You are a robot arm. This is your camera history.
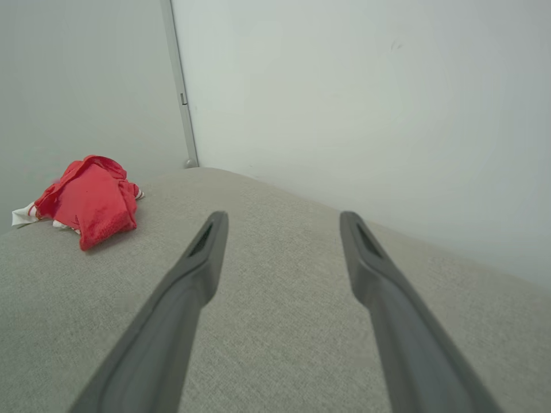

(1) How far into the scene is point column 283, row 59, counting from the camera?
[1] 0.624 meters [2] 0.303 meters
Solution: 1
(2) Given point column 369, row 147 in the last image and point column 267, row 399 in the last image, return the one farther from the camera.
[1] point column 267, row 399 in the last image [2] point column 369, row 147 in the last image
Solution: 2
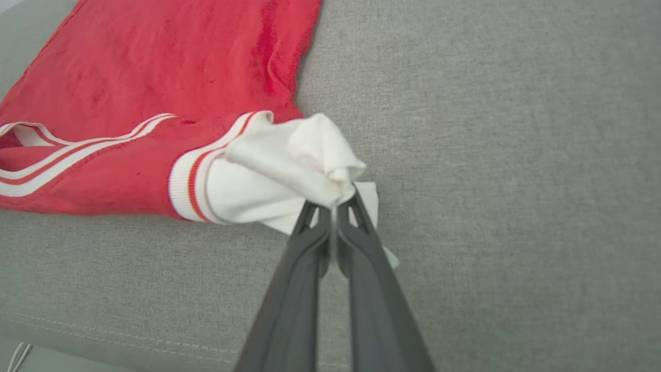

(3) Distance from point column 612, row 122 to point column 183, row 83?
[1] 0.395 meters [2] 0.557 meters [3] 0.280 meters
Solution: 3
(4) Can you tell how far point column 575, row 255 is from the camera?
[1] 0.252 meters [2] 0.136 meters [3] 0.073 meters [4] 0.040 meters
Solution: 2
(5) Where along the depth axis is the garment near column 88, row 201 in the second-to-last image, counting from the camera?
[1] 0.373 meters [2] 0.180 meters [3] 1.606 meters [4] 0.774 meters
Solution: 1
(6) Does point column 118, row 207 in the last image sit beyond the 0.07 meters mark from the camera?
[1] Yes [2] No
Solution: 1
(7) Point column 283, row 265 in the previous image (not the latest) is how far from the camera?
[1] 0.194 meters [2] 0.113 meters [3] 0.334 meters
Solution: 3
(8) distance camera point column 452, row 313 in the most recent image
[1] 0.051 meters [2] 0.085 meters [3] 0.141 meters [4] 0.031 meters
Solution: 3
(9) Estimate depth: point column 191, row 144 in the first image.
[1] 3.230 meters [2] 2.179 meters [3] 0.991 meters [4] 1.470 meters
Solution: 3
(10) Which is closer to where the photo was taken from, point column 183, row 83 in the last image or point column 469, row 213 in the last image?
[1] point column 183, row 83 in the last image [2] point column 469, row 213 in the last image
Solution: 2
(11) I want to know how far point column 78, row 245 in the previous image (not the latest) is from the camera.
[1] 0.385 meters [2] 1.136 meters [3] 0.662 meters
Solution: 1
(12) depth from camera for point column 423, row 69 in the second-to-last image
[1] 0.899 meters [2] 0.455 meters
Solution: 2
